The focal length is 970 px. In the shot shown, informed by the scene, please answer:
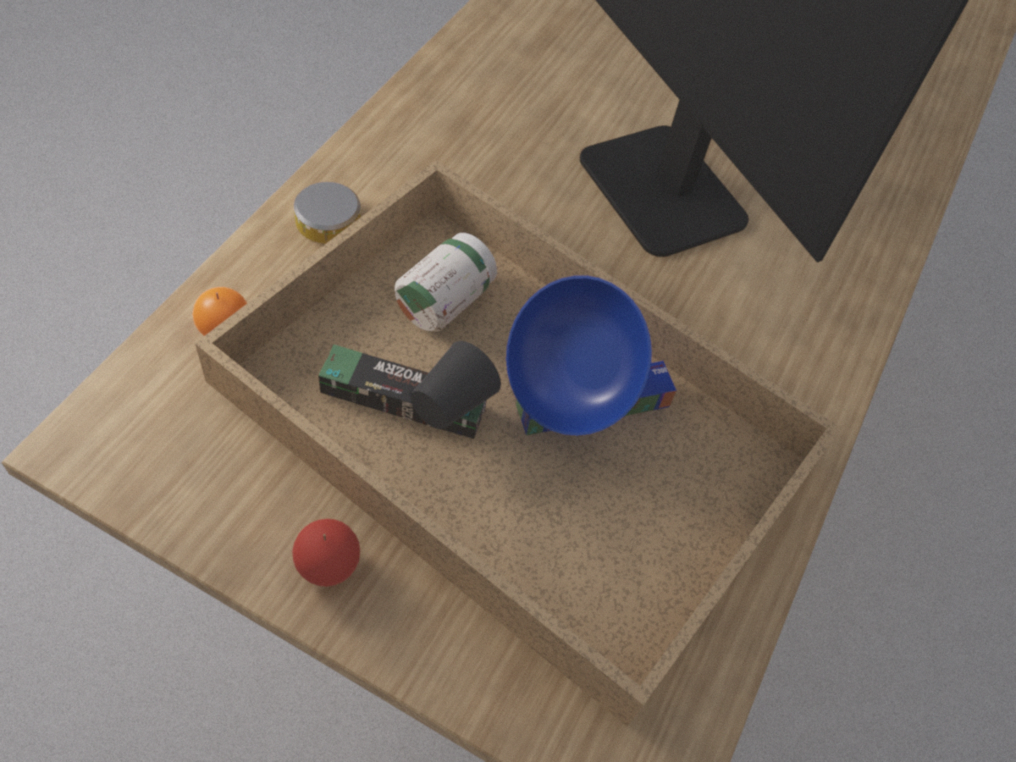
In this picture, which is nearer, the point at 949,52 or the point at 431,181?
the point at 431,181

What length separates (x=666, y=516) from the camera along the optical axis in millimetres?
1080

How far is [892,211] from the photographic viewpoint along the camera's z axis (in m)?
1.398

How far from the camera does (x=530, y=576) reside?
1024 mm

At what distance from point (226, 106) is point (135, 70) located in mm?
261

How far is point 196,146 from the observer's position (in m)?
2.303

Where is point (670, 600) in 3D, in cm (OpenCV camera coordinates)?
(17.1, 23.2, 102.5)

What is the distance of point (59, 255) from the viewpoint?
2081mm

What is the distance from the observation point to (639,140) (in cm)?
141.2

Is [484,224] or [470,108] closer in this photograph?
[484,224]

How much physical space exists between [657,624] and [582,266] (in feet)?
1.420

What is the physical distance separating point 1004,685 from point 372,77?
1.978 meters

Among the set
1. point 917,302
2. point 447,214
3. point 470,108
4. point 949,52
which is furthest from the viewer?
point 917,302

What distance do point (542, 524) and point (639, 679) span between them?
19.1cm

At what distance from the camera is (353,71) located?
8.235 feet

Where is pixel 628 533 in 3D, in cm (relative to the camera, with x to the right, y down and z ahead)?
(13.2, 16.8, 106.3)

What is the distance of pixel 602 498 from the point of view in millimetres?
1085
